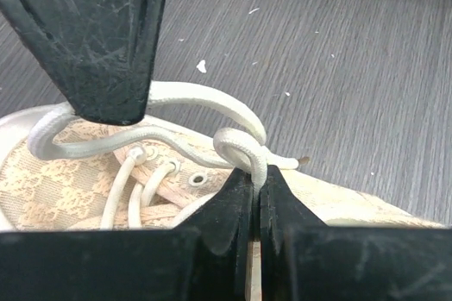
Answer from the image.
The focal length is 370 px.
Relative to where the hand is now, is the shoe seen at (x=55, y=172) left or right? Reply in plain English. To grasp the shoe seen at (x=55, y=172), the jaws have to slide left.
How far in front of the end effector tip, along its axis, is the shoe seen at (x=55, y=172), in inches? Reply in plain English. Counting only the direction the gripper points, the shoe seen at (x=55, y=172) is ahead of the jaw tips by 0.7 inches.
